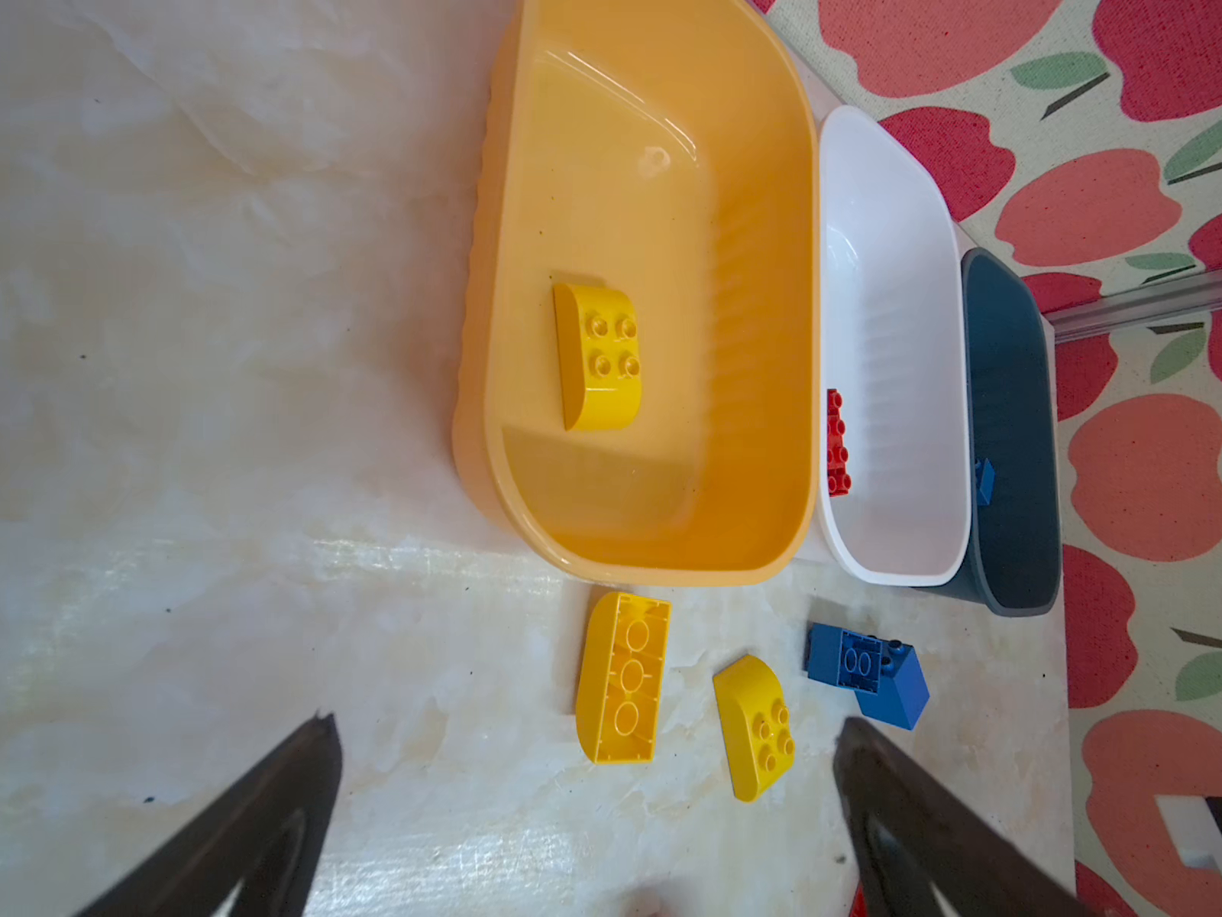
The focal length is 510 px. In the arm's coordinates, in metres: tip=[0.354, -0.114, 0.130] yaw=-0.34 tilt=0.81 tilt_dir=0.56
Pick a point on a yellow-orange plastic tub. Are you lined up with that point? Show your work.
Yellow-orange plastic tub: pixel (650, 128)
Where the gripper would land if it went straight down: (407, 633)
Error right in the picture ≈ 0.116 m
Error up in the picture ≈ 0.237 m
Picture right, in the arm's axes = (cos(yaw), sin(yaw)) = (cos(-0.34), sin(-0.34)) = (0.943, -0.333)
Picture up, in the arm's axes = (-sin(yaw), cos(yaw)) = (0.333, 0.943)
Move = error right · picture right + error up · picture up = 0.116 · (0.943, -0.333) + 0.237 · (0.333, 0.943) = (0.188, 0.185) m
Target = tip + move = (0.354, -0.114) + (0.188, 0.185) = (0.542, 0.071) m
Distance to move = √(0.188² + 0.185²) = 0.264 m
Lined up (within 0.02 m)? 0.264 ≥ 0.02, so no
